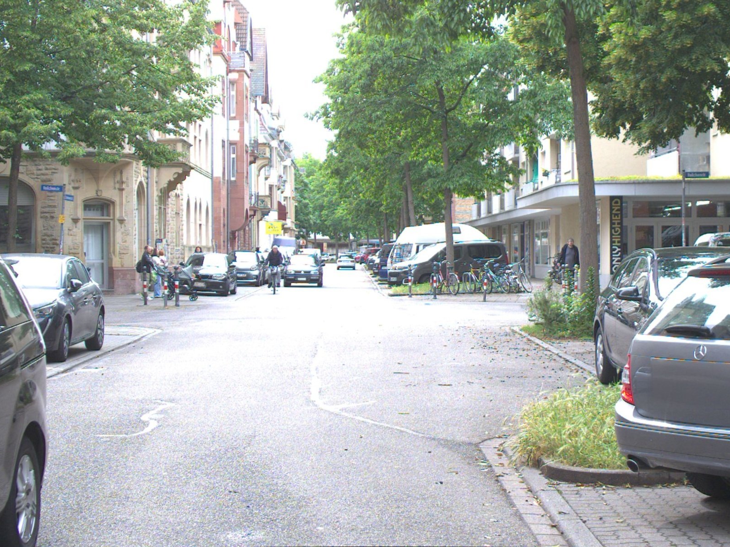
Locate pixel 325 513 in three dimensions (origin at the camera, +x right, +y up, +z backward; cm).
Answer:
(-22, -136, -887)

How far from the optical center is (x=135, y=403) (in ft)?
50.4

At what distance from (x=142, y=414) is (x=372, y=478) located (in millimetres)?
4524

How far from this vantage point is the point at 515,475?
1035 cm

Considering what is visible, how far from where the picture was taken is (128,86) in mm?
42248

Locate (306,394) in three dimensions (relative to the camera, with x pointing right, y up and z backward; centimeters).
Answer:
(-60, -123, -1608)

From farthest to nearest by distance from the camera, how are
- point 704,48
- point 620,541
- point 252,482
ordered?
point 704,48 → point 252,482 → point 620,541

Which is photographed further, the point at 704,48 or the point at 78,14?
the point at 78,14

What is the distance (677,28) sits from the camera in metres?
33.6

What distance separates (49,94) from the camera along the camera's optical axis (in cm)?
3869

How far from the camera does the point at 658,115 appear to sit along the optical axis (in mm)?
36940

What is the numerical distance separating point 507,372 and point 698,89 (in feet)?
61.2

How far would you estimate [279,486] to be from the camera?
32.4 feet

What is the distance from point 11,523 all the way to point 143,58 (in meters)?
36.7

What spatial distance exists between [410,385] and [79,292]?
672 cm

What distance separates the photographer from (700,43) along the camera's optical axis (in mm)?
33277

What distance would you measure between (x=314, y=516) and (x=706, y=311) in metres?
2.45

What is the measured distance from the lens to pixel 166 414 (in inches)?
564

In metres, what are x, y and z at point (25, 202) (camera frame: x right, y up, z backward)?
(-10.93, 2.29, -50.38)

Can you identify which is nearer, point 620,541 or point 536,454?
point 620,541

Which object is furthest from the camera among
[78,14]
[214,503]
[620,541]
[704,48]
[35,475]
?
[78,14]

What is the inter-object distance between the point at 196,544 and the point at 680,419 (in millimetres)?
2564

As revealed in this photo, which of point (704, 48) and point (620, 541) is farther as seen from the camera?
point (704, 48)
